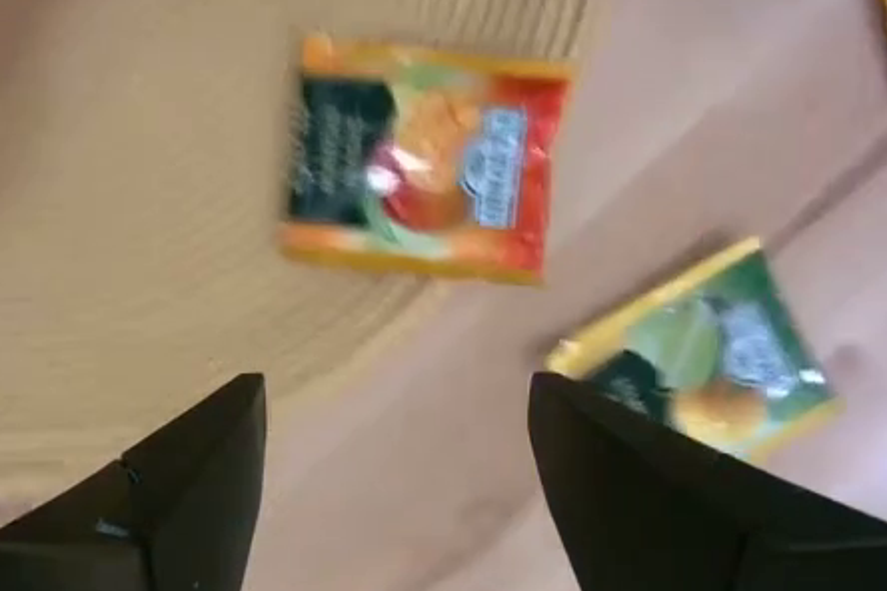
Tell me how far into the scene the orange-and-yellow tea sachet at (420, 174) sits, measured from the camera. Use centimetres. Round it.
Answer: 19 cm
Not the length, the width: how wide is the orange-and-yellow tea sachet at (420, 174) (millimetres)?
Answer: 73 mm
